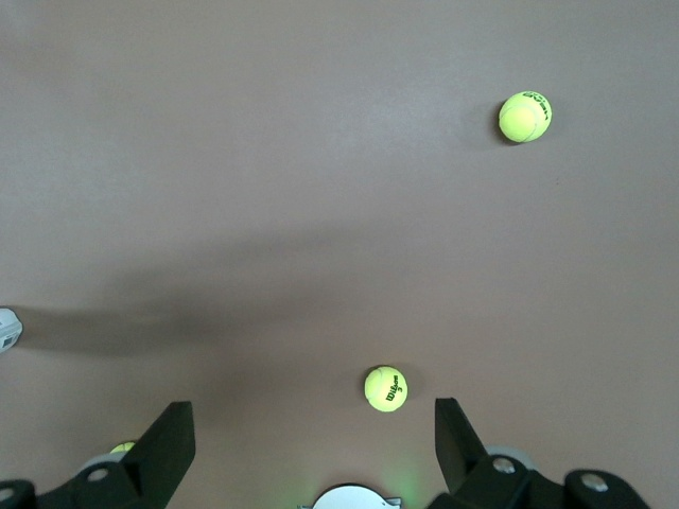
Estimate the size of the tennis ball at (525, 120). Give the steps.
Real size ≈ 6.6 cm
Opposite edges: (525, 91), (525, 141)
Size in the image = 141 − 91 = 50 px
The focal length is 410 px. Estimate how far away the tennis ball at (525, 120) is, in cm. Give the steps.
Depth = focal length × real size ÷ size in the image = 410 × 6.6 ÷ 50 = 54.1 cm
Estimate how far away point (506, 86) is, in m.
0.585
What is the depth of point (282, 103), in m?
0.594
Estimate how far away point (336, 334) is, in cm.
67.5
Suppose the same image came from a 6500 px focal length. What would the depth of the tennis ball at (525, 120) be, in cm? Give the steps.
Depth = focal length × real size ÷ size in the image = 6500 × 6.6 ÷ 50 = 858.0 cm
